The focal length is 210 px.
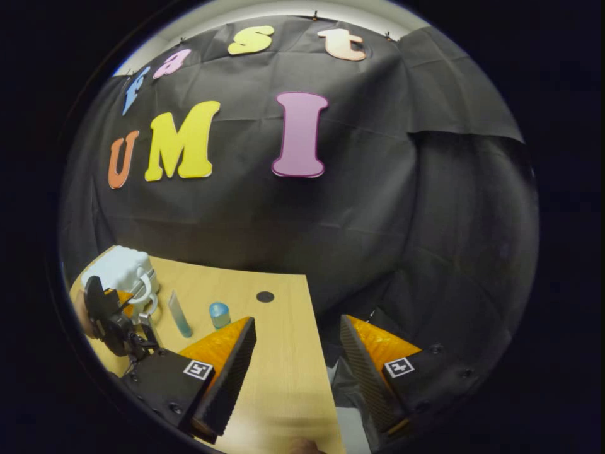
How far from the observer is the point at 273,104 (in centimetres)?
59.7

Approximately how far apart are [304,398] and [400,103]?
44.44 inches

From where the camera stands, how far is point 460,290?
19.40 inches

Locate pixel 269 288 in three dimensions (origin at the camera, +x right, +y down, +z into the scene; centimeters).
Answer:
(-11.1, 23.4, 66.7)

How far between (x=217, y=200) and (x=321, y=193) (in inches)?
14.10

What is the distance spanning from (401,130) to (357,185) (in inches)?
13.38

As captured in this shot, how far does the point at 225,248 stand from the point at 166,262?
0.939 ft

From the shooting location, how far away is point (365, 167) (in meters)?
0.702

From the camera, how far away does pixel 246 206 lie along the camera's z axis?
0.684m

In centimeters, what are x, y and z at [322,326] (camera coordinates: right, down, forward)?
(10.0, 53.4, 87.7)

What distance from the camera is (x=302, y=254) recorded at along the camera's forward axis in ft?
2.486

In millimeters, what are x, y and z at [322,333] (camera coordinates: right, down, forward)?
(107, 586, 891)

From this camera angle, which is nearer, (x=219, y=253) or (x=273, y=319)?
(x=273, y=319)

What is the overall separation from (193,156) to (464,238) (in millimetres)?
952

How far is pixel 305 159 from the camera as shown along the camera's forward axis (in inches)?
25.79

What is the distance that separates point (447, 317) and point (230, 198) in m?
0.882

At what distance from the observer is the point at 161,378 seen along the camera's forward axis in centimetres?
4.4

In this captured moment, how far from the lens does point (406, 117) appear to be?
0.667 m

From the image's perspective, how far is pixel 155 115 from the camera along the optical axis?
55.8 centimetres

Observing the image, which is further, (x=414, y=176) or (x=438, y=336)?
(x=414, y=176)

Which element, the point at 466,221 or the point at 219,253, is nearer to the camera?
the point at 466,221
